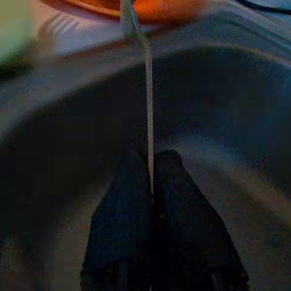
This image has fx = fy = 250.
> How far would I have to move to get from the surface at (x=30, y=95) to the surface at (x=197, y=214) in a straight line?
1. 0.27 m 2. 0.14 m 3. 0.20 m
2
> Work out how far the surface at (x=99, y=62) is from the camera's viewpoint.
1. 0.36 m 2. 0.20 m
2
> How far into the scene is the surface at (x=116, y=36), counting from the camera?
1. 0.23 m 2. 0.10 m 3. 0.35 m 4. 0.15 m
1
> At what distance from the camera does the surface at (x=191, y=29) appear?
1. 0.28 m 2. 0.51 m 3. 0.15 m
1
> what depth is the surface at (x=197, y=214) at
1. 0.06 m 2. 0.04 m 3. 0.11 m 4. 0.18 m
1
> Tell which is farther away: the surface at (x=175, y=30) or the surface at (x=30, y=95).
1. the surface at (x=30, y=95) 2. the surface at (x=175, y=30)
2
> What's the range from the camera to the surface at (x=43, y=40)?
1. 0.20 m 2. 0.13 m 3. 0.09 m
1
